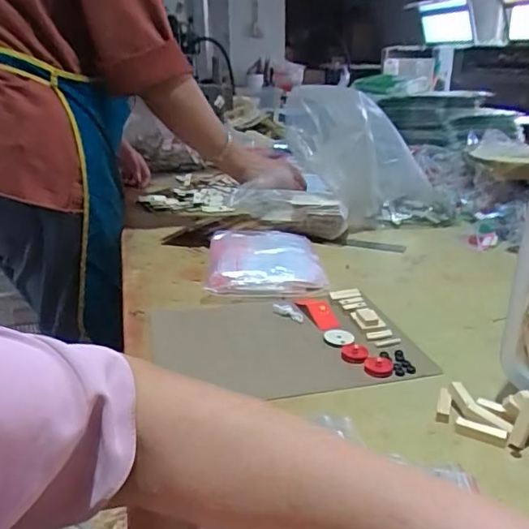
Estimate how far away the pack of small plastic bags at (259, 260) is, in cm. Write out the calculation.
Endpoints: (205, 282), (329, 282)
True size ≈ 19.1 cm
Size in pixels = 329 - 205 = 124 px
Focal length ≈ 530 px
Distance from the camera = focal length * true size / size in pixels = 530 * 19.1 / 124 = 81.6 cm
